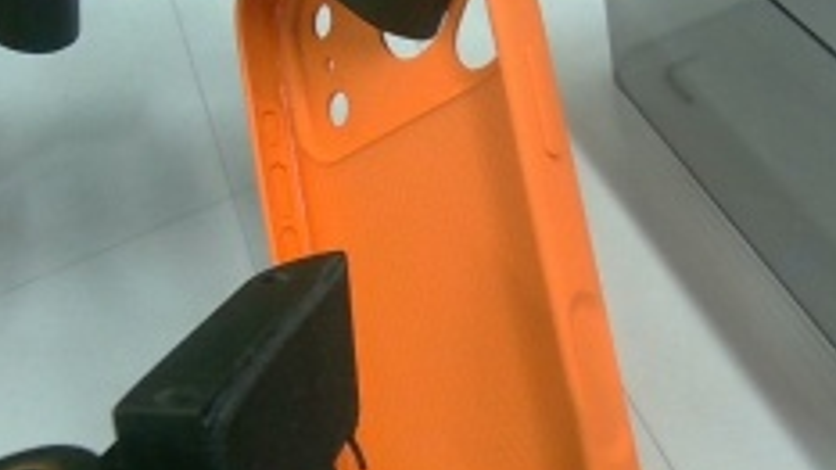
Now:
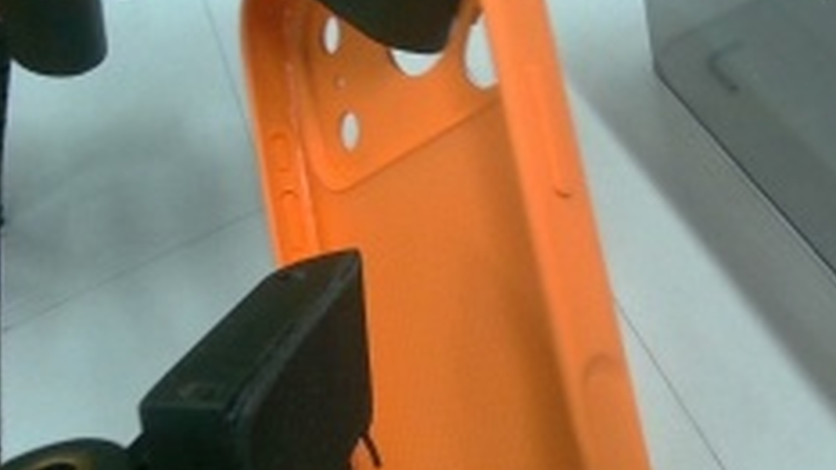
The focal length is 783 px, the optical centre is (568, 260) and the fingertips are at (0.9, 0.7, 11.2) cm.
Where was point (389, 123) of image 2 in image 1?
[379, 102]
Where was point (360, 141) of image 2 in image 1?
[349, 118]
